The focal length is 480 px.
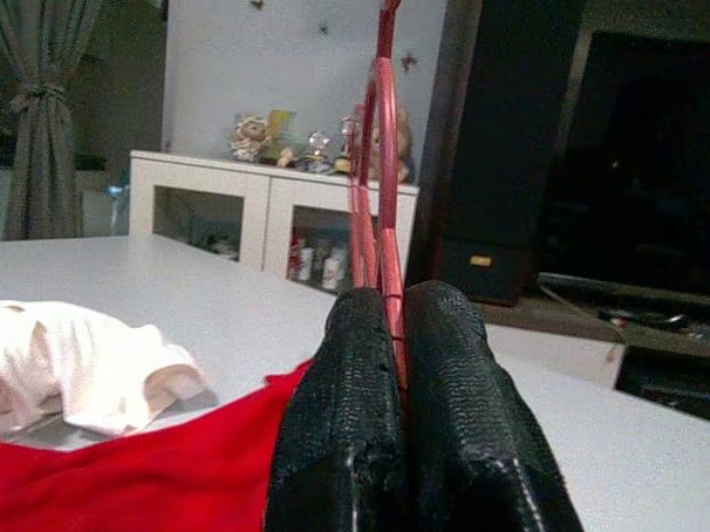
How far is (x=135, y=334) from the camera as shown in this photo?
43.4 cm

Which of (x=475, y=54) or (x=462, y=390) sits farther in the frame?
(x=475, y=54)

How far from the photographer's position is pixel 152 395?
39.6 cm

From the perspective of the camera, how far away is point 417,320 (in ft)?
0.279

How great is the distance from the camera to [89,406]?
364mm

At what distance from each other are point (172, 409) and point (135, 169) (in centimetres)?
99.4

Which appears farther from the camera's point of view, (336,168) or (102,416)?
(336,168)

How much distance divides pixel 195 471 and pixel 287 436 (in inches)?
11.03

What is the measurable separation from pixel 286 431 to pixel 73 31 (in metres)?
1.768

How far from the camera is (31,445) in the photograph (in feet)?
1.072

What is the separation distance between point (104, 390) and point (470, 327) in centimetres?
38.1

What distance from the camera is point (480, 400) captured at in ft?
0.201

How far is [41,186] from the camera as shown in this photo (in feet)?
4.898

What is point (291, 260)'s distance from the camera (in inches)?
49.40

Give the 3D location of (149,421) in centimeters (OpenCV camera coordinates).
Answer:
(-16.6, 12.5, 38.2)

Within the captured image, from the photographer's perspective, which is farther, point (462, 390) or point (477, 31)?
point (477, 31)

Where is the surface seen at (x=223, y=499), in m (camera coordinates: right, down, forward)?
(-0.078, 0.138, 0.281)

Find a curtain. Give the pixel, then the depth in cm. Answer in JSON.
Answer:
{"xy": [43, 99], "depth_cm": 146.8}
